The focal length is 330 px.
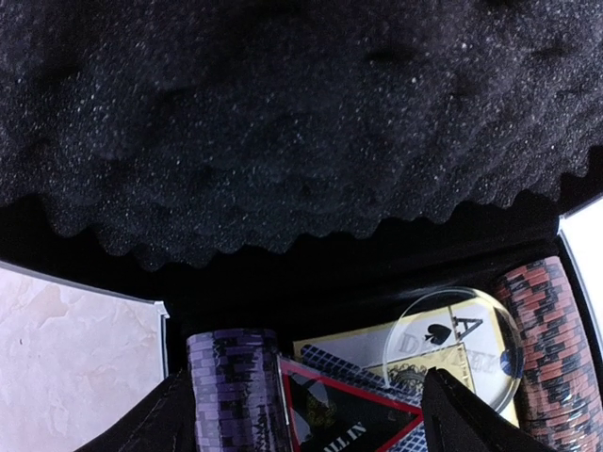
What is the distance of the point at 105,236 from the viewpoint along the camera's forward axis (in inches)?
3.54

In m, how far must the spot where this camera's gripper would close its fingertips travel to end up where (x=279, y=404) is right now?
0.029

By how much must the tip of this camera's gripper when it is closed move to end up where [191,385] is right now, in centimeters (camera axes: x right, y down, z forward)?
(-3.7, 0.1, 0.2)

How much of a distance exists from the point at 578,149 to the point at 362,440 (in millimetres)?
133

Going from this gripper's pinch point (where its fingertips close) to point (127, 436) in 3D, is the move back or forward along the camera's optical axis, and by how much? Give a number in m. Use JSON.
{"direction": "back", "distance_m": 0.037}

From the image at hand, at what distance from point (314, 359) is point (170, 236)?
0.075 meters

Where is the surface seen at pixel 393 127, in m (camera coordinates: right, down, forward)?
(0.018, -0.019, 0.062)

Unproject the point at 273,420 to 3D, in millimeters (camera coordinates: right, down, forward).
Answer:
(-11, 72, 109)

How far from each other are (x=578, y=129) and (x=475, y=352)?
0.095 meters

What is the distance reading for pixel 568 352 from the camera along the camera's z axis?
0.328 ft

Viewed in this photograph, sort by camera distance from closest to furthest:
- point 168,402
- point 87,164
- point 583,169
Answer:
point 87,164
point 168,402
point 583,169

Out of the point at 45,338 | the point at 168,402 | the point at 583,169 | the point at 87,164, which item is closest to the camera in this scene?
the point at 87,164

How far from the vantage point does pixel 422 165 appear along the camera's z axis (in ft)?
0.286

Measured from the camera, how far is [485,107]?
0.201 ft

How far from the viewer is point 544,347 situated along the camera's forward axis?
0.349 ft

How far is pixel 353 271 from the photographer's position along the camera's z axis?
131mm

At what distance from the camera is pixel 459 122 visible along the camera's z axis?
6.6 cm

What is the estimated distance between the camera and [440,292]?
130mm

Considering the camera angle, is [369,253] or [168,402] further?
[369,253]

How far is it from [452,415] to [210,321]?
0.094 m

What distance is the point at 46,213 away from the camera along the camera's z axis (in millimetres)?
66

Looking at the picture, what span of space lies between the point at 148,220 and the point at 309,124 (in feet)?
0.167

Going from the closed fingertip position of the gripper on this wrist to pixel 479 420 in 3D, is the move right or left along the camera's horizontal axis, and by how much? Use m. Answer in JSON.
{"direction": "right", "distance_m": 0.040}

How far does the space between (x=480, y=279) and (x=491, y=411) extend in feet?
0.256

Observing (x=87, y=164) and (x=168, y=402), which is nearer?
(x=87, y=164)

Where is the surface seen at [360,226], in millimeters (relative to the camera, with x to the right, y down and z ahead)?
(22, 0, 127)

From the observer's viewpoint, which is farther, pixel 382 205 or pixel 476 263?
pixel 476 263
